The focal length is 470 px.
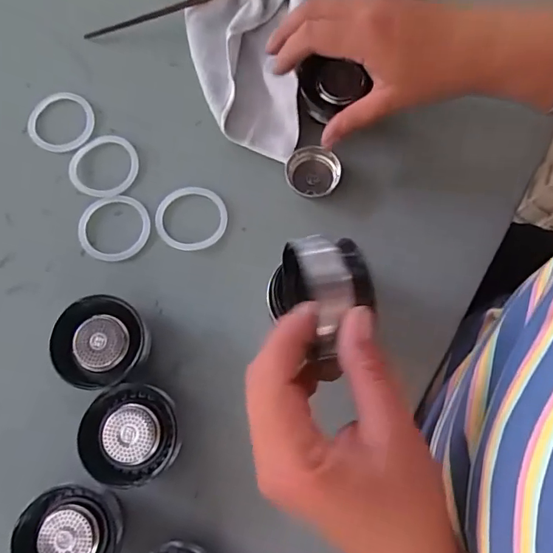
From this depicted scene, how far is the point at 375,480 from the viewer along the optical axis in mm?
204

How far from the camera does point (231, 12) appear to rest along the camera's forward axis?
42.6 centimetres

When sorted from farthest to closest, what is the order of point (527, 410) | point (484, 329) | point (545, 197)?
point (545, 197) → point (484, 329) → point (527, 410)

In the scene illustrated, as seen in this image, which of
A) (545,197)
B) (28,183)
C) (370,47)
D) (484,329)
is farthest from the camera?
(545,197)

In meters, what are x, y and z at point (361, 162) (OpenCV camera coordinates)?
(0.072, -0.096, 0.398)

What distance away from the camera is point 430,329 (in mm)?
373

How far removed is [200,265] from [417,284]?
0.580 feet

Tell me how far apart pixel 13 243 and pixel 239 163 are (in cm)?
20.1

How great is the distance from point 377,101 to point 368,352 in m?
0.201

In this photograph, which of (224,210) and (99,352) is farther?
(224,210)

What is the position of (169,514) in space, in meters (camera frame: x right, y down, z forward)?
(-0.076, 0.170, 0.337)

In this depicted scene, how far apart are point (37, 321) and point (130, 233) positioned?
0.101 metres

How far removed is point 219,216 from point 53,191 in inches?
5.76

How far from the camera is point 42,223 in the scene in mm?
398

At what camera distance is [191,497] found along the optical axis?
13.36 inches

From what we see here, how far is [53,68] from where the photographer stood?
0.428 metres

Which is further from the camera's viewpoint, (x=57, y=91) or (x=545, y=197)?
(x=545, y=197)

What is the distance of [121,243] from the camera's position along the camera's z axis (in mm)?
390

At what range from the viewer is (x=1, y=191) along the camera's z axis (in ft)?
1.323

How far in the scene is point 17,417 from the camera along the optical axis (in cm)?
35.8

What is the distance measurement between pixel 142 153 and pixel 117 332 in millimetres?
160

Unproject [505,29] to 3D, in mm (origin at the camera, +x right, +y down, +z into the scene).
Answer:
(156, -168, 320)

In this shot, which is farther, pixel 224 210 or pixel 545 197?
pixel 545 197
